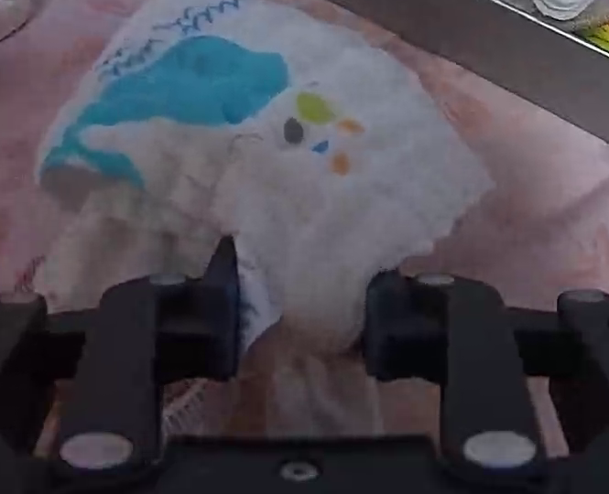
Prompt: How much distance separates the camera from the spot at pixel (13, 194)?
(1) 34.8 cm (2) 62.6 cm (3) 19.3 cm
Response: (3)

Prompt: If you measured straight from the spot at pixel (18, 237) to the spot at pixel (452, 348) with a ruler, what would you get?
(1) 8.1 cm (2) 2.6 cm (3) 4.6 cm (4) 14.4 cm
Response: (4)

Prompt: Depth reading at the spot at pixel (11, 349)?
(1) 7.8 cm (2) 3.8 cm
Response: (1)

